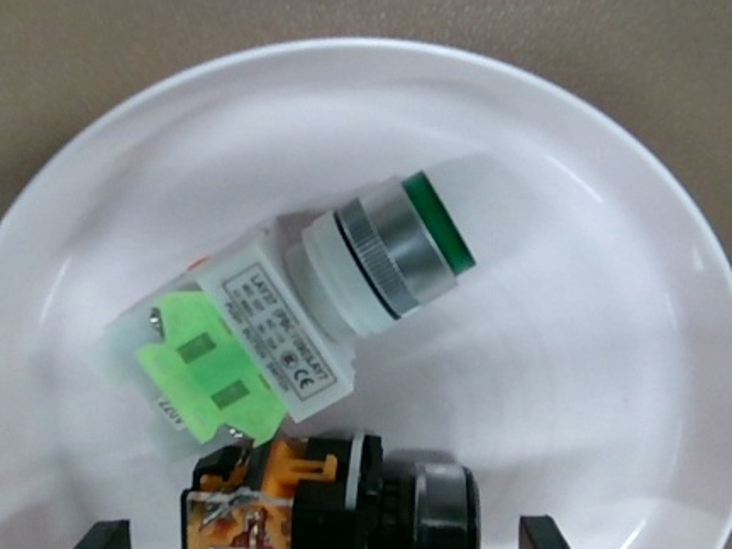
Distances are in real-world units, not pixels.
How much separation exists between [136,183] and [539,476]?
0.408 feet

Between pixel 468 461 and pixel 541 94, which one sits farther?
pixel 468 461

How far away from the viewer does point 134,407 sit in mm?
164

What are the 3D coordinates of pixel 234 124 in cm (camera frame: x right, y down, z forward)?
(-2.8, -3.2, 14.1)

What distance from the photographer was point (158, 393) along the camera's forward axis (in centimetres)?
13.9

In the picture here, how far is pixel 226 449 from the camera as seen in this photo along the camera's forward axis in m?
0.15

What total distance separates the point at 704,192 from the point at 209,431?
0.13 m

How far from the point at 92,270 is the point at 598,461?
0.444 ft

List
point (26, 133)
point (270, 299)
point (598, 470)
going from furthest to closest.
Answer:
point (598, 470) → point (26, 133) → point (270, 299)

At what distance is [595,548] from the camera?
0.17 m

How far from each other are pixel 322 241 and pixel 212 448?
0.187 ft

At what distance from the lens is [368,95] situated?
13.9 centimetres

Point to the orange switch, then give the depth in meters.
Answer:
[327,526], 0.141 meters

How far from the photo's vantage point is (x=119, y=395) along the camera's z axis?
16.2 cm

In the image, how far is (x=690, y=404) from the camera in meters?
0.16

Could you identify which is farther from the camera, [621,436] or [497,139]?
[621,436]

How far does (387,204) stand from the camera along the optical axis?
130mm

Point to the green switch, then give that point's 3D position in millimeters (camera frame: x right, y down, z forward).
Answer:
(288, 319), at (-15, 9, 129)

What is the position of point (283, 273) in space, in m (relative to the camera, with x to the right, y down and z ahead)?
(-0.016, 0.000, 0.130)
